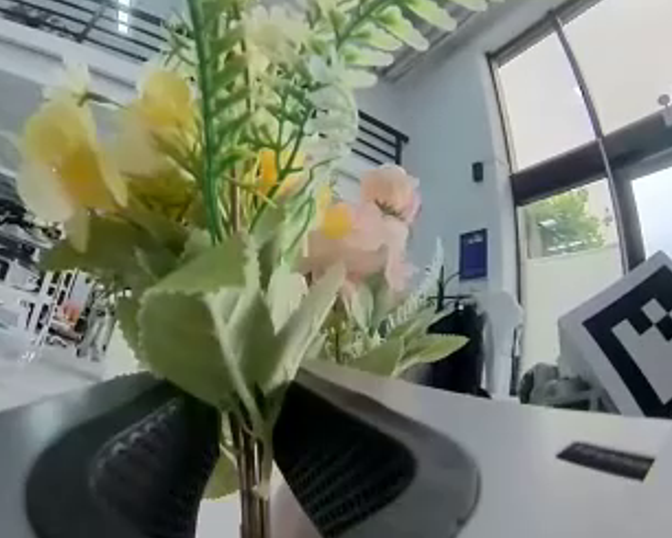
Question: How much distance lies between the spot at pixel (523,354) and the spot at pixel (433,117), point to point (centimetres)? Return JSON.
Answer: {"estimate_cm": 257.3}

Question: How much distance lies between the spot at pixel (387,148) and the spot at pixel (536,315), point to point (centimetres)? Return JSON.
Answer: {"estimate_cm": 232.8}

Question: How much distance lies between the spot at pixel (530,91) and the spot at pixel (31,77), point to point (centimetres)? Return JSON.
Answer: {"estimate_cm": 457.8}

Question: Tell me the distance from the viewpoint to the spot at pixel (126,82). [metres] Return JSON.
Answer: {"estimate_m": 1.886}

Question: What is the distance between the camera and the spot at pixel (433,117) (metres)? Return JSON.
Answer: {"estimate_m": 3.608}

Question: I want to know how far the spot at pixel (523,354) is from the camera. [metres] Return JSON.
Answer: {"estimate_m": 2.652}

